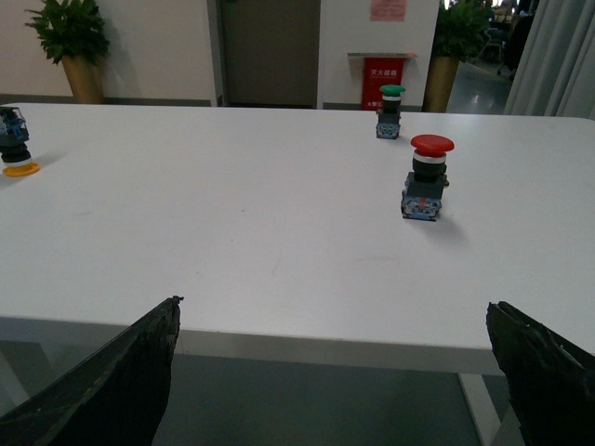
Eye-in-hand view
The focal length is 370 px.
The red-capped button at (428,177) is located 273 millimetres from the end effector's fingertips.
